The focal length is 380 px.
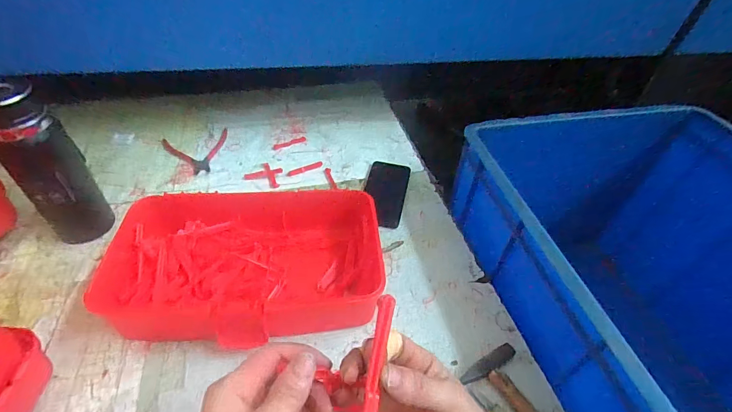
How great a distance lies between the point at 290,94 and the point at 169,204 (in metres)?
0.49

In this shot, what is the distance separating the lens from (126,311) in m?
0.47

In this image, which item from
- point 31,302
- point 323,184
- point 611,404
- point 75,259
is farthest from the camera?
point 323,184

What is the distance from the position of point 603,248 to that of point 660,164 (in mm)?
213

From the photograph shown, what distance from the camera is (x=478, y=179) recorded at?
618 millimetres

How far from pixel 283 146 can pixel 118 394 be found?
20.27 inches

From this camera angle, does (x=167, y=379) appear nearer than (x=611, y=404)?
No

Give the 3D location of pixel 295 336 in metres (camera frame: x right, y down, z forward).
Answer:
(-0.095, 0.175, 0.506)

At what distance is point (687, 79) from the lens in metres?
0.90

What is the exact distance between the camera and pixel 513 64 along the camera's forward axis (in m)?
1.00

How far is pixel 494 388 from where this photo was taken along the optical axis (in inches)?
18.04

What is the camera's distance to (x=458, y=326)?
0.52 m

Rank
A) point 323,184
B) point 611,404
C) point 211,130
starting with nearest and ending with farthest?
1. point 611,404
2. point 323,184
3. point 211,130

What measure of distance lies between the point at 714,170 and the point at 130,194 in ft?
3.61

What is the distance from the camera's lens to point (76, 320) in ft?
1.65

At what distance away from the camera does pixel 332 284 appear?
0.54 m

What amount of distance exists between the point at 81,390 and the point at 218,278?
0.630 feet

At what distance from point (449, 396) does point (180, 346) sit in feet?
1.24

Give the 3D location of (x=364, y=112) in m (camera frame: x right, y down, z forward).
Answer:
(-0.004, -0.227, 0.915)

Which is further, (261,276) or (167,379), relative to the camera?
(261,276)

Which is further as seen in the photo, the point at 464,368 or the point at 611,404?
the point at 464,368

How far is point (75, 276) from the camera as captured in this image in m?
0.55

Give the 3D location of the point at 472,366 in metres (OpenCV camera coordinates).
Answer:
(0.133, 0.202, 0.474)
